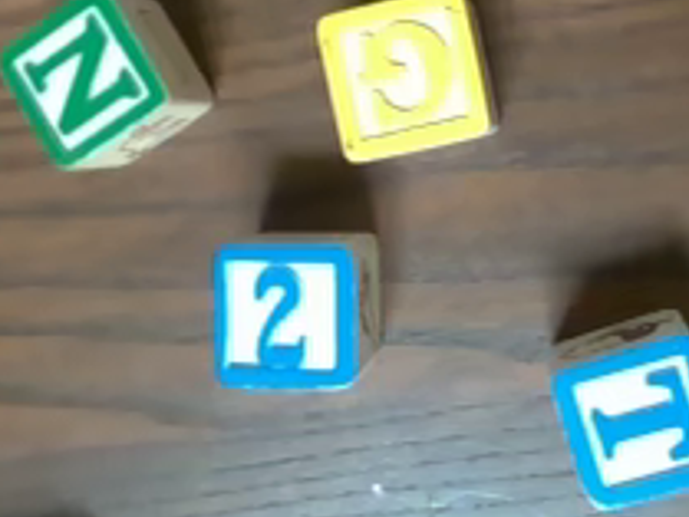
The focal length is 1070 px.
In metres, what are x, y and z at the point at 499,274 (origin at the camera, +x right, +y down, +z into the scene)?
(0.036, 0.004, 0.242)

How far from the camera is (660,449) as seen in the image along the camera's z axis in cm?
20.9

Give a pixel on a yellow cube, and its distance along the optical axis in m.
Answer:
(410, 70), 0.211 m

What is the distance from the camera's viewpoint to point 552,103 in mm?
236

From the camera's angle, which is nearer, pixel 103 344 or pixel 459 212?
pixel 459 212

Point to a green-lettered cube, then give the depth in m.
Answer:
[100,77], 0.224 m

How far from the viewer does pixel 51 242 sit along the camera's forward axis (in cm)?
26.3

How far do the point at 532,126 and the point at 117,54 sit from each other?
91 mm

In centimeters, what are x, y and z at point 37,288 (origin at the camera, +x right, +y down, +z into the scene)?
(-7.4, 0.7, 26.6)

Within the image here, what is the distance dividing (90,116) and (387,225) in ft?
0.228

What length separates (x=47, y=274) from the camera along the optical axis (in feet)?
0.868

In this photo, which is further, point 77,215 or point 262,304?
point 77,215

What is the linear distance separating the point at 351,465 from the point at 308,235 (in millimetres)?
59

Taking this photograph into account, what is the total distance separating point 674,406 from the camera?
207 millimetres

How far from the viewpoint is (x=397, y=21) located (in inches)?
8.29

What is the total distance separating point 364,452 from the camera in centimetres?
25.3

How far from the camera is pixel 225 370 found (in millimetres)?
225

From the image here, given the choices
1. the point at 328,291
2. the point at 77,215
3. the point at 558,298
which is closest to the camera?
the point at 328,291

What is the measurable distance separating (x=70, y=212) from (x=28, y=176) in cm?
1.4
